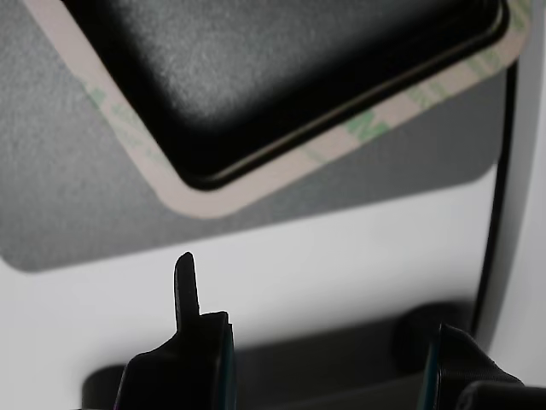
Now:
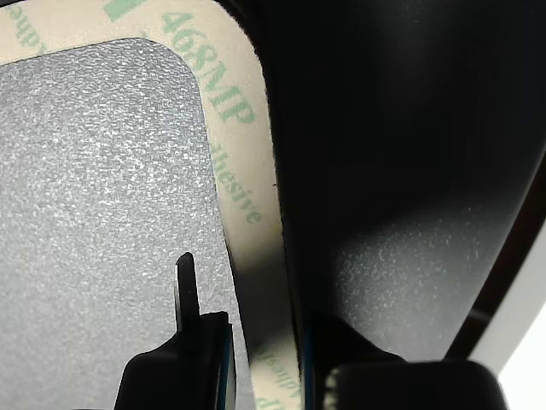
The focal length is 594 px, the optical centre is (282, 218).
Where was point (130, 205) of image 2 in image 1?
out of view
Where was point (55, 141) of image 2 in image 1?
out of view
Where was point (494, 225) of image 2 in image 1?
out of view
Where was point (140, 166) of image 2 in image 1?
out of view
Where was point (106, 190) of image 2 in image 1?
out of view
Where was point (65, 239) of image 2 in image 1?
out of view
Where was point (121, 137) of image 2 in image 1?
out of view
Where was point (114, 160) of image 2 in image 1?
out of view
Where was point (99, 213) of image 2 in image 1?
out of view
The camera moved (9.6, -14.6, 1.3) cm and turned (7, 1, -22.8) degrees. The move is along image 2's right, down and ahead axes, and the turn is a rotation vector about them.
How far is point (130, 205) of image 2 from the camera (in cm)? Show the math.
In image 1: out of view, so can't triangulate
Depth ≈ 14.4 cm
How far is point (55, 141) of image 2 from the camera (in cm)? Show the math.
In image 1: out of view, so can't triangulate
Depth ≈ 13.5 cm
